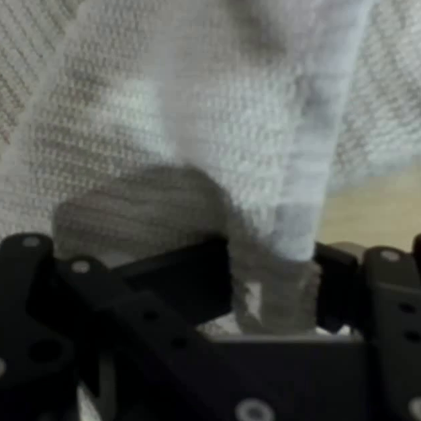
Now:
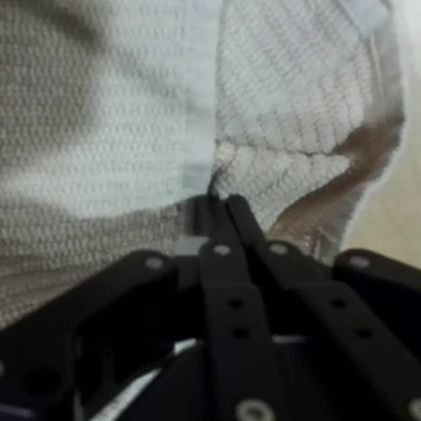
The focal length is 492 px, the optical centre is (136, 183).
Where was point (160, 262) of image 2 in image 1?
on the gripper
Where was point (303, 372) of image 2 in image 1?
on the gripper
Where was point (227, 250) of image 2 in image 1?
on the gripper
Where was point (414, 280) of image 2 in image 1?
on the gripper
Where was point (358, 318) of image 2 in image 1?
on the gripper
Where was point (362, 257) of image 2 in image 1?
on the gripper
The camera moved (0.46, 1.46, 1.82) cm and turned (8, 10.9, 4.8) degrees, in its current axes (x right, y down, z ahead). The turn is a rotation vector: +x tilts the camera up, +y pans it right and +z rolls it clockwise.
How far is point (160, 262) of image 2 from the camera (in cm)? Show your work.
Same point in image 1: it moves with the camera, so can't triangulate
Estimated depth ~ 11.9 cm
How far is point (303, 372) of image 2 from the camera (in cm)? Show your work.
Same point in image 1: it moves with the camera, so can't triangulate
Estimated depth ~ 8.8 cm
